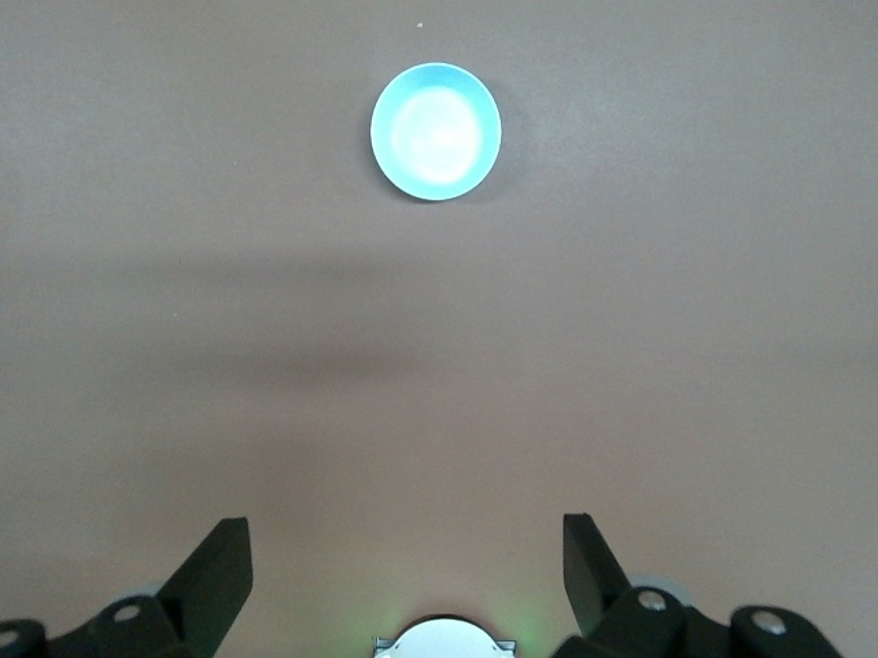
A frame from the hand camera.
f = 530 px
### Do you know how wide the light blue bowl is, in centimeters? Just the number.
12.3

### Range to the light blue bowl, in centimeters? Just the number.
52.1

